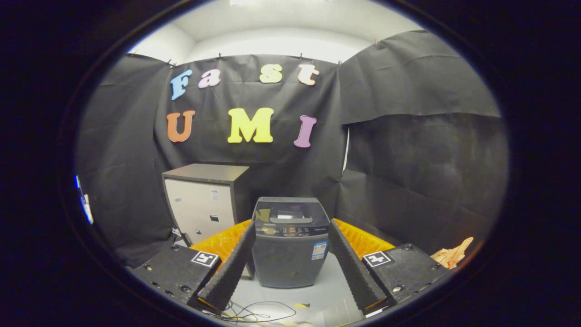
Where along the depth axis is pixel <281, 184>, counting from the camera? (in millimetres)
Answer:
~1192 mm
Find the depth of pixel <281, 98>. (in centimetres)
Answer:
~104.3 cm
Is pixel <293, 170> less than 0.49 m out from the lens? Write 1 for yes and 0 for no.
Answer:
0
